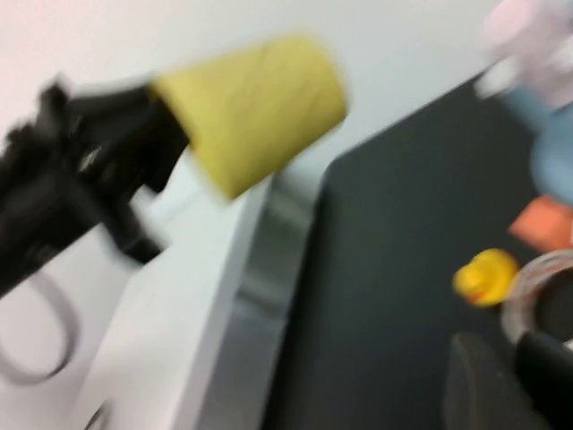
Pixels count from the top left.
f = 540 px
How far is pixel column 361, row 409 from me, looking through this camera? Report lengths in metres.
The depth is 0.586 m.

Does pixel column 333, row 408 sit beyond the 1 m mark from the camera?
nope

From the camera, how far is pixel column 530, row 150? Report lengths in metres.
I'd estimate 0.553 m.

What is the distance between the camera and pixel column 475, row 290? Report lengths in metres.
The depth is 0.499 m.

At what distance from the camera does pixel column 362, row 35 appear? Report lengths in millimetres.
I'd estimate 744 mm.

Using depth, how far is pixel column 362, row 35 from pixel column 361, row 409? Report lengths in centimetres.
Around 48.5 cm.

